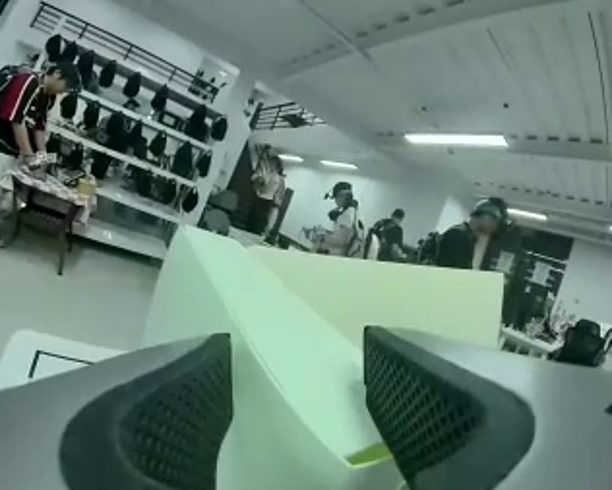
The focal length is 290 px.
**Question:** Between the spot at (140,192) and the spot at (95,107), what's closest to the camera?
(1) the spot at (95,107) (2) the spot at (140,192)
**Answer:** 1

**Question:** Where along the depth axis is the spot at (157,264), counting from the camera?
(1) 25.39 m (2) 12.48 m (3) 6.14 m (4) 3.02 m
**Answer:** 4

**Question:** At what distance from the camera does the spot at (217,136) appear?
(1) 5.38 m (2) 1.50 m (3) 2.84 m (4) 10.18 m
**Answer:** 3

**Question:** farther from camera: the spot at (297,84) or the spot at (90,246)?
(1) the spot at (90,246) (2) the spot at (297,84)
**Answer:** 2

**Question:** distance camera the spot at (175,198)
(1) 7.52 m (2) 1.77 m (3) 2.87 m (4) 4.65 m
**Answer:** 3

